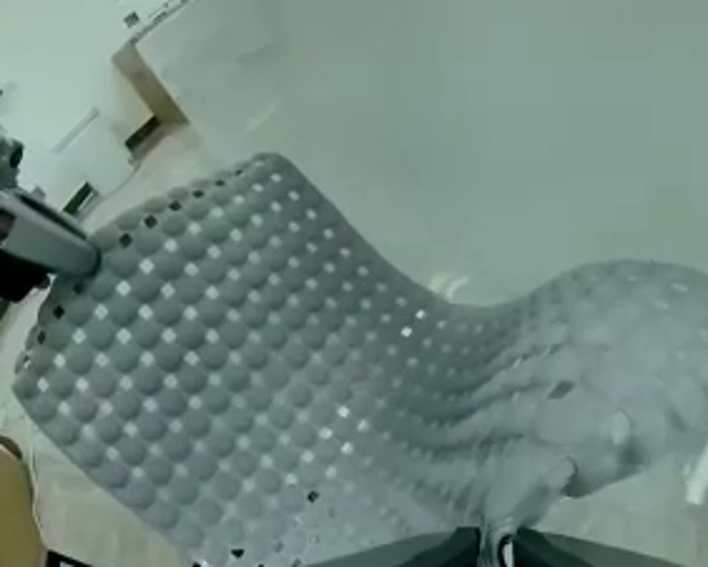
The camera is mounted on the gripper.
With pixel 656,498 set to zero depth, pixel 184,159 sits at 170.7 cm.
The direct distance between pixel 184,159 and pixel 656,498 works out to 232.4 cm.
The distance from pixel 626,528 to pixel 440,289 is 50.5 cm.
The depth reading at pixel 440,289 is 69.0 cm.
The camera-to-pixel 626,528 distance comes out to 33.2 cm.
